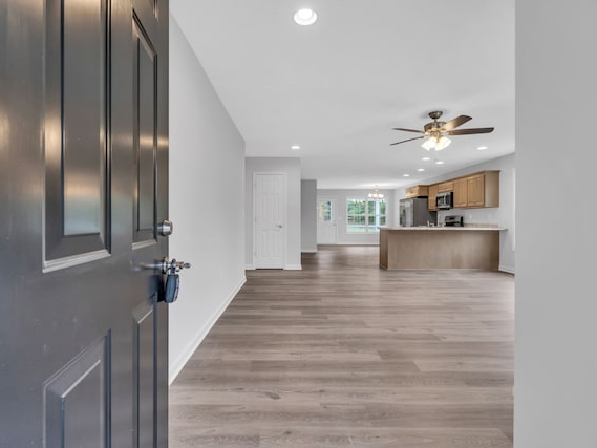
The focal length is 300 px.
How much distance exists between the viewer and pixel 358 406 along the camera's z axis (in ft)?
5.42

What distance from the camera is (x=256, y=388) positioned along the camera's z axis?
1806mm

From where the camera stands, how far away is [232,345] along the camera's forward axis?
2.41 m

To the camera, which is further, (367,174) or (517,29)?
(367,174)

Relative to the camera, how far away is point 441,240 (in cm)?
639

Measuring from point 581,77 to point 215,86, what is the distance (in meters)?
2.81

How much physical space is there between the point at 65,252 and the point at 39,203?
0.10 meters

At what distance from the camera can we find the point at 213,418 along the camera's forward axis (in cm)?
155

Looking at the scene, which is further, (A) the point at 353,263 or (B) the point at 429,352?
(A) the point at 353,263

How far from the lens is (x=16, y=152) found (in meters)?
0.37

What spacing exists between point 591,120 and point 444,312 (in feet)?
9.99

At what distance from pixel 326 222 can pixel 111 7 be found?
12037 mm

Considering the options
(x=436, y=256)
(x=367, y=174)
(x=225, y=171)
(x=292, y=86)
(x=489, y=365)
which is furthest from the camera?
(x=367, y=174)

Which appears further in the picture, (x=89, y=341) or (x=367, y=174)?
(x=367, y=174)

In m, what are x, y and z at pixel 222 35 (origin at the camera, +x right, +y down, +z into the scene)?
(-0.54, -1.35, 2.12)

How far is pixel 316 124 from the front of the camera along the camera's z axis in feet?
13.4

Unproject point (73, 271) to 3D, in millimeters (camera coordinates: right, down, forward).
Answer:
(-378, 79, 496)

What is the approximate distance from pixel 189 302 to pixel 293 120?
270cm

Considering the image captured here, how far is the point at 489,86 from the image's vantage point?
9.57 ft

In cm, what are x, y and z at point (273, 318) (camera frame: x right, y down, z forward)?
(-26, 99, 310)

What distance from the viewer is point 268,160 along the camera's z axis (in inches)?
240

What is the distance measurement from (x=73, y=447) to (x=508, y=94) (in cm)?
404

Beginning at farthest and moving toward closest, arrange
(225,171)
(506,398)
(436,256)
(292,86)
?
1. (436,256)
2. (225,171)
3. (292,86)
4. (506,398)
